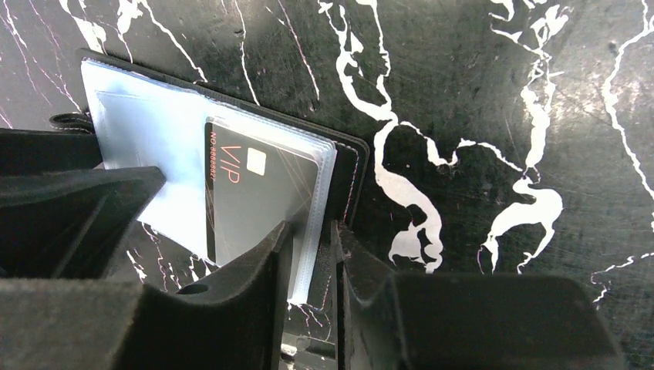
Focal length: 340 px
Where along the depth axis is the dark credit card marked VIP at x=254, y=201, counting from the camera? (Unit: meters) 0.155
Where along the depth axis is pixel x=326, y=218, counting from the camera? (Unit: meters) 0.147
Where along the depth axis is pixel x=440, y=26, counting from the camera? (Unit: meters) 0.102
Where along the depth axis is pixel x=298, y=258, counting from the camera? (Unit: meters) 0.161
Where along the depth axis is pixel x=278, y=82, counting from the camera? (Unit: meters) 0.133
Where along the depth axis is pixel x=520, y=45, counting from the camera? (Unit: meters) 0.096
